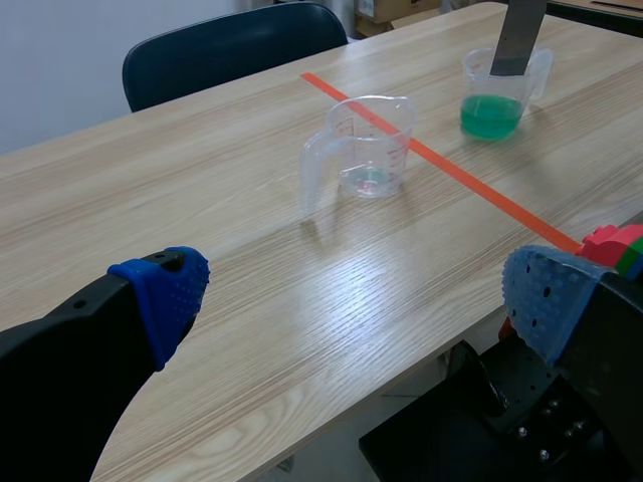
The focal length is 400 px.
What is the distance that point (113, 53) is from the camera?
1.01m

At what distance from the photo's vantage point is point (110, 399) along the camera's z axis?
0.08 meters

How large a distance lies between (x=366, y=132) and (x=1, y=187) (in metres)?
0.49

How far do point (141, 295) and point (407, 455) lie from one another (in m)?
0.48

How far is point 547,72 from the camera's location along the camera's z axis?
19.64 inches

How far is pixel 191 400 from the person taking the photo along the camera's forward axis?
0.990ft

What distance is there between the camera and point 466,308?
1.108 feet

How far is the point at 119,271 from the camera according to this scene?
87mm

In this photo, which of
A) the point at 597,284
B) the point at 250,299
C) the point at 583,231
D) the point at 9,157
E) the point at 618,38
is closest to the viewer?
the point at 597,284

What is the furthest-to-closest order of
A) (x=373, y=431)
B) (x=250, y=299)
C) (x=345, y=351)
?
1. (x=373, y=431)
2. (x=250, y=299)
3. (x=345, y=351)

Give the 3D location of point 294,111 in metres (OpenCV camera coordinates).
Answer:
(-0.046, -0.210, 0.601)

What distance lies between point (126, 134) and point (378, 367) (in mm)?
521

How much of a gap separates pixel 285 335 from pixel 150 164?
0.34 metres

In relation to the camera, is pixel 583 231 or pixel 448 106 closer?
pixel 583 231

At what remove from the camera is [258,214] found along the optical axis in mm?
444

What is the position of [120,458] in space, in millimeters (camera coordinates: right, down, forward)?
(-145, 148, 276)

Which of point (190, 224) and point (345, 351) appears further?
point (190, 224)

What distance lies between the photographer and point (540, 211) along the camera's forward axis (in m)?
0.41

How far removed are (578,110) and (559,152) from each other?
114mm

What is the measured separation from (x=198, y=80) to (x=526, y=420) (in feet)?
2.38

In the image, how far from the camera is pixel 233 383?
30.9 cm

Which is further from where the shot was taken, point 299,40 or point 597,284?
point 299,40

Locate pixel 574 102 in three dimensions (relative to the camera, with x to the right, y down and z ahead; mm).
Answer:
(354, -209, 556)
